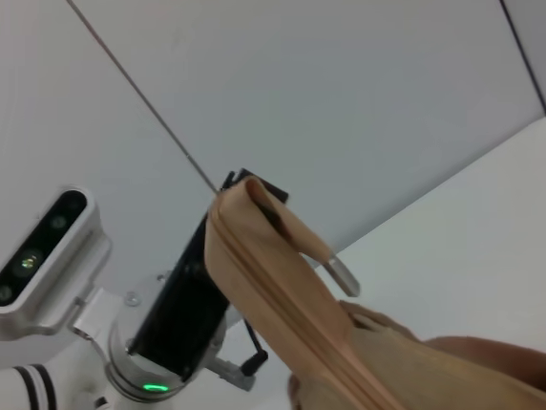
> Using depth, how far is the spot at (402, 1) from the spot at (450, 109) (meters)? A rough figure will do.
They're about 0.14 m apart.
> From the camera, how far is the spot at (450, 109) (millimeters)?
Approximately 695 mm.
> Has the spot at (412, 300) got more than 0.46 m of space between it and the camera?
yes
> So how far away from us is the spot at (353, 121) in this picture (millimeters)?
677 mm, roughly.
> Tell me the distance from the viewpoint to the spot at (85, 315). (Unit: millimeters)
I'd estimate 311 mm.
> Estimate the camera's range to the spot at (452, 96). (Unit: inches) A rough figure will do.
Looks like 27 in.
